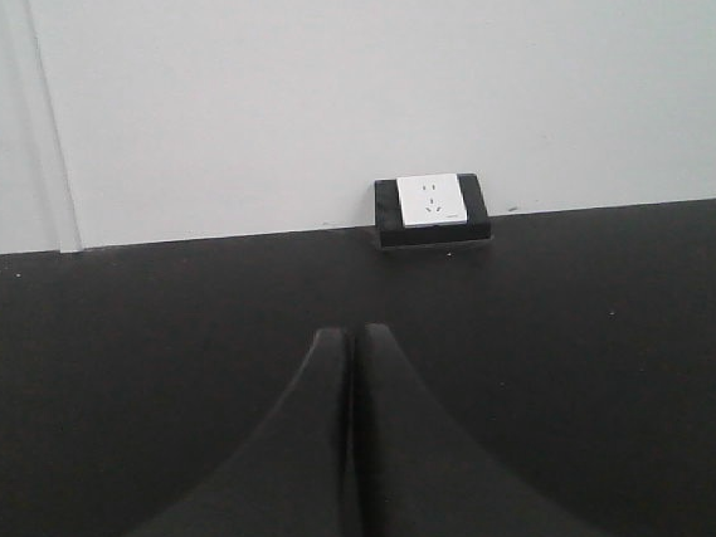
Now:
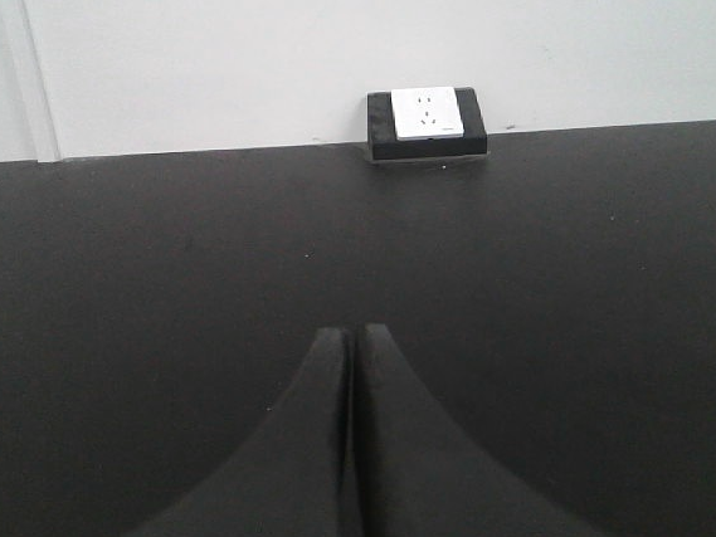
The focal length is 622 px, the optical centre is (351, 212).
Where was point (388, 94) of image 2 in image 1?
[394, 182]
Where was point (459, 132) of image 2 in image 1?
[463, 219]
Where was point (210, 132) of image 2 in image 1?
[224, 219]
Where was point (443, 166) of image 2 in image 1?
[449, 253]
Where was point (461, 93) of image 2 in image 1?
[464, 179]
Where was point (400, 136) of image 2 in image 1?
[407, 223]
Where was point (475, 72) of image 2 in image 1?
[476, 160]
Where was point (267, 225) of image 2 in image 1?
[280, 321]
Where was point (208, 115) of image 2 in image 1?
[222, 203]
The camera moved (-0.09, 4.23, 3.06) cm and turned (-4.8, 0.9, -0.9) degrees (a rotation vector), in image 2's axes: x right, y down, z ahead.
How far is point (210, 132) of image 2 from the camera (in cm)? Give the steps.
In image 1: (224, 219)
Lens distortion: small
Without the rotation = (224, 219) rotated by (4.8, -0.9, 0.9) degrees = (214, 165)
Shift in y = 165 - 132 = 33 px
Pixels from centre = 165 - 212 = -47 px
Depth = (focal length * move down - pixels from centre * move ahead) / shift = (622 * 4.23 - (-47) * 3.06) / 33 = (2631.06 - (-143.82)) / 33 = 2774.88 / 33 = 84.1 cm
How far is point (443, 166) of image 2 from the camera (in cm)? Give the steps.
In image 1: (449, 253)
Lens distortion: small
Without the rotation = (449, 253) rotated by (4.8, -0.9, 0.9) degrees = (439, 202)
Shift in y = 202 - 166 = 36 px
Pixels from centre = 202 - 212 = -10 px
Depth = (focal length * move down - pixels from centre * move ahead) / shift = (622 * 4.23 - (-10) * 3.06) / 36 = (2631.06 - (-30.6)) / 36 = 2661.66 / 36 = 73.9 cm
